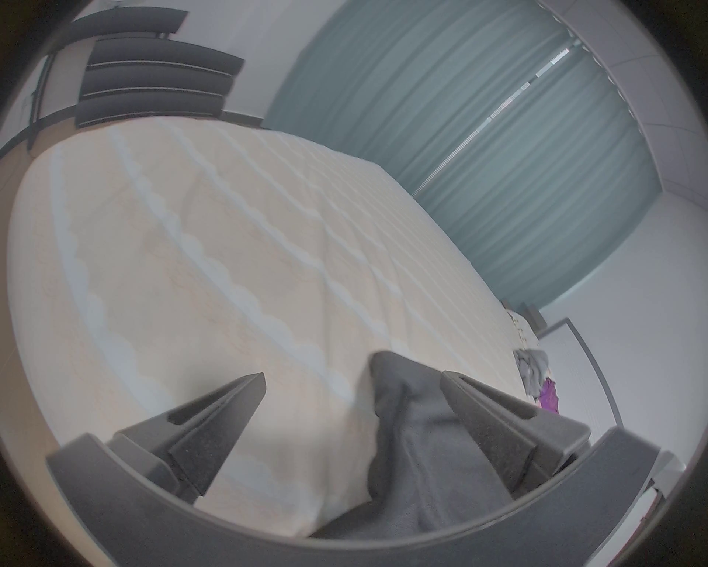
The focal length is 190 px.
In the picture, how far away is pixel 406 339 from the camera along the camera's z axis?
209 millimetres

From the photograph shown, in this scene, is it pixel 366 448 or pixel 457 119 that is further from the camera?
pixel 457 119

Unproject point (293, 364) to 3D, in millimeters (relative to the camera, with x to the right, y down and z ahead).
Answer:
(-38, 51, 113)

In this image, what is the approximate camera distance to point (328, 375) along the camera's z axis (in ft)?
0.406

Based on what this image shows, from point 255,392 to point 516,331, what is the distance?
1.622 m

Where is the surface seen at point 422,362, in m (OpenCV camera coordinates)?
(0.080, 0.091, 0.203)

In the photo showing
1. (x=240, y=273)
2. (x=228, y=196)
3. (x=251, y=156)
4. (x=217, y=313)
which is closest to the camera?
(x=217, y=313)

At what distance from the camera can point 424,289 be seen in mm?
329

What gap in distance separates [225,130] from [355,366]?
1.236 ft

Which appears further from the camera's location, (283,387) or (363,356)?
(363,356)

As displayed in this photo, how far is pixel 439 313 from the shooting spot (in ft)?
1.021

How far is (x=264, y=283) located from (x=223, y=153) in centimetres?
19.8

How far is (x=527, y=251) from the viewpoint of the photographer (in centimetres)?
129.8

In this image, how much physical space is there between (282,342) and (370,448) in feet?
0.320

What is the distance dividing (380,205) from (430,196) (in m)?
1.174

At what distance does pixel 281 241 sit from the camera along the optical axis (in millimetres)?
169

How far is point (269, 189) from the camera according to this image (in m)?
0.202

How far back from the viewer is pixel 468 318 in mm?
417

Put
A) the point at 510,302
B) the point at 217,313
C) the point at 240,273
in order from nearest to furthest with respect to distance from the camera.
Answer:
1. the point at 217,313
2. the point at 240,273
3. the point at 510,302

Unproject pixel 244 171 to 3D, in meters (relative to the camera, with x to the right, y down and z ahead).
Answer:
(-0.132, -0.136, 0.192)

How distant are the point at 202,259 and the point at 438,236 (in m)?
0.927

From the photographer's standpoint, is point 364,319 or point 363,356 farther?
point 364,319

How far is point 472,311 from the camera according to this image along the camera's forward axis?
482 millimetres
